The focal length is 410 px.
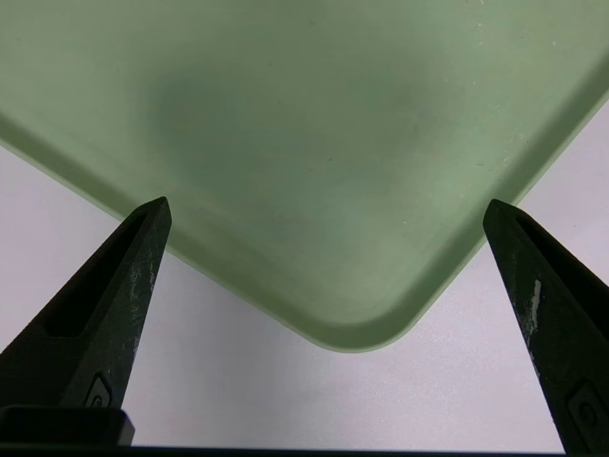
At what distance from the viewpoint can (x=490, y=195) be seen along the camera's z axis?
0.621 feet

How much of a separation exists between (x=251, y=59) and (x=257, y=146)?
0.04 m

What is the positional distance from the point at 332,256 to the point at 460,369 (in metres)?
0.09

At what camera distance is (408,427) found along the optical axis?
22.4 cm

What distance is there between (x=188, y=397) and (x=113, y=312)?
0.15 meters

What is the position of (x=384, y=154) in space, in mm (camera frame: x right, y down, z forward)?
(35, -33, 183)

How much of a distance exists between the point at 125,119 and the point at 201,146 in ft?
0.11

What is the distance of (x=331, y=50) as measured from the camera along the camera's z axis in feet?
0.56

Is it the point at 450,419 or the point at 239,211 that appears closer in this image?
the point at 239,211

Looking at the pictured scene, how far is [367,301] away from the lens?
0.20 m

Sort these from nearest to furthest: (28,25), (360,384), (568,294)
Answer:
(568,294), (28,25), (360,384)

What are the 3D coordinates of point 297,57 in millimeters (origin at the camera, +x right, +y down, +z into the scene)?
(-3, -71, 171)

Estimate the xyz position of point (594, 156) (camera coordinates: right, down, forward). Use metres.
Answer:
(0.131, -0.033, 0.190)

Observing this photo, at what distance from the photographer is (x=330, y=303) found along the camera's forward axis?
0.20m

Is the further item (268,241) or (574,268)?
(268,241)

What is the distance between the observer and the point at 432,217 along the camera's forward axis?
0.19m

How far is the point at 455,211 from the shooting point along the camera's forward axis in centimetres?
19.2

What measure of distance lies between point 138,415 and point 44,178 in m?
0.13

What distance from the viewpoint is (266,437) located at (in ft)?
0.73

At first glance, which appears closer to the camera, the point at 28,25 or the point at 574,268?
the point at 574,268

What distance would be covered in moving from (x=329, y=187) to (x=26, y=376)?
14.2 centimetres

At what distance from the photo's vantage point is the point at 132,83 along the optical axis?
6.74 inches

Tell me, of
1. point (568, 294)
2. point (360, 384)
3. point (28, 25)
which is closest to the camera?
point (568, 294)
